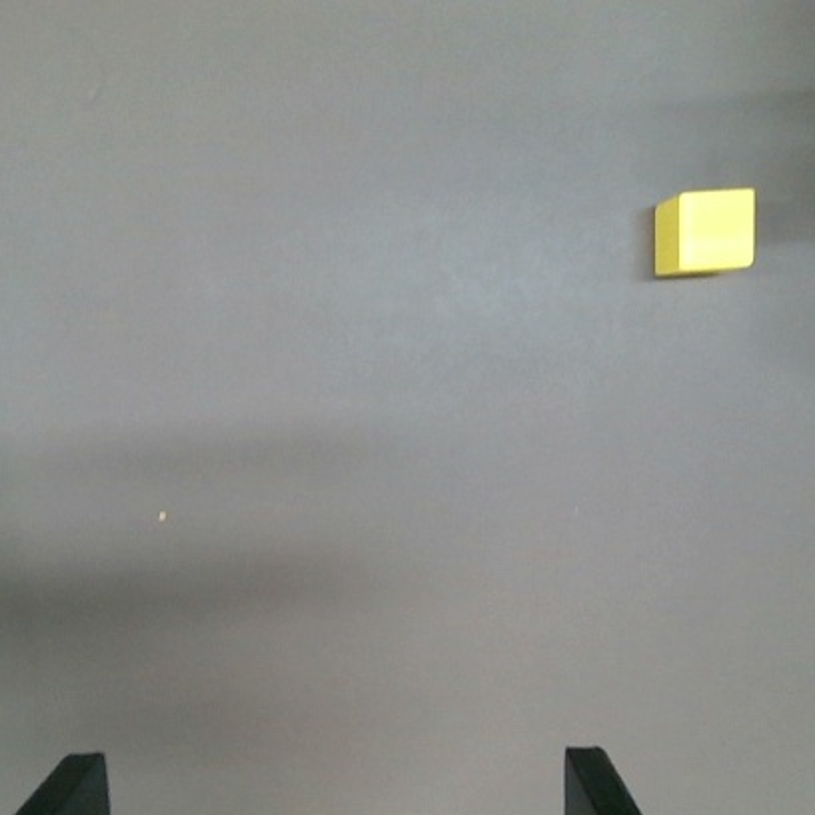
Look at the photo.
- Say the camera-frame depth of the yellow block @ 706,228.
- About 509 millimetres.
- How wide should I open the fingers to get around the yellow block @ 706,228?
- About 62 millimetres.
